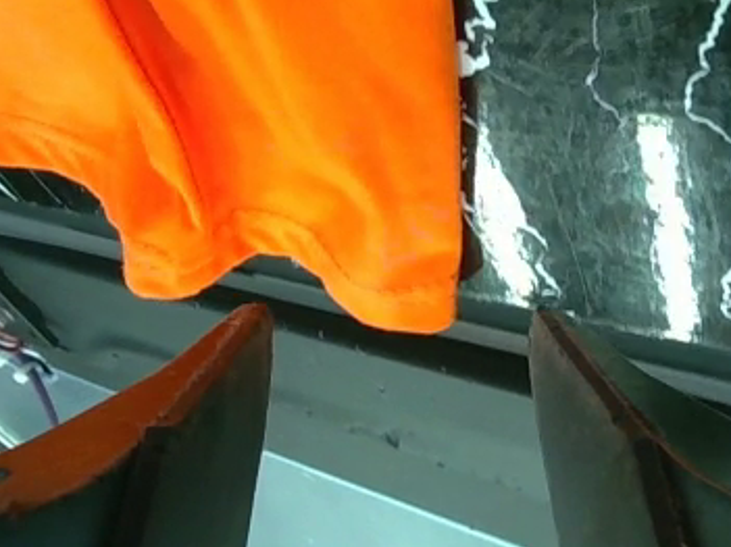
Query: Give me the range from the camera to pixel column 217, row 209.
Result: 22.3 cm.
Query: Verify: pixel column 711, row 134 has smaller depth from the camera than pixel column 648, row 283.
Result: Yes.
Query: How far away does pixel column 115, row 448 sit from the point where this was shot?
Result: 8.6 cm.
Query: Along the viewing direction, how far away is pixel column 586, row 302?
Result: 19.8 cm.
